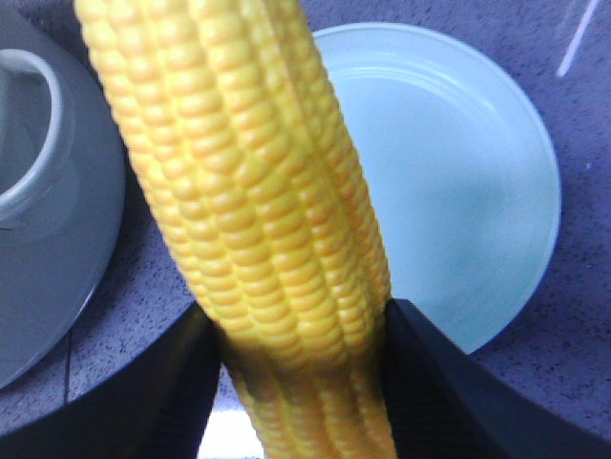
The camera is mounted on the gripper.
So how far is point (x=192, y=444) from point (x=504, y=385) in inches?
2.4
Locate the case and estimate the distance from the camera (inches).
not in the image
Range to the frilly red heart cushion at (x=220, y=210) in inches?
not in frame
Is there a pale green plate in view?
yes
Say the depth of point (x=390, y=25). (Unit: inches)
10.3
